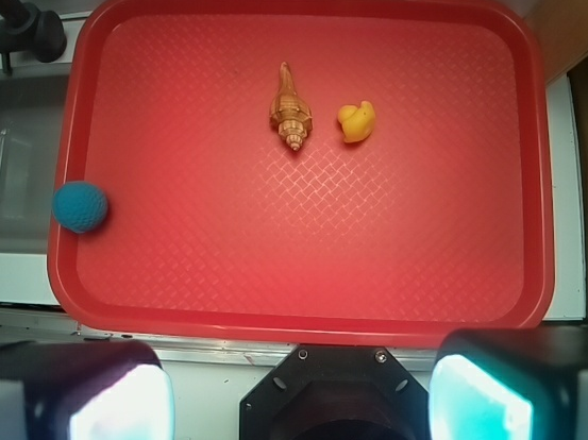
- Estimate the distance from the camera to the blue ball. I need it in cm.
- 29.4 cm
- Estimate the blue ball's real width, not how big it looks in the image. I need it in cm.
- 4.6 cm
- Estimate the camera's range to the tray. I need it in cm.
- 30.9 cm
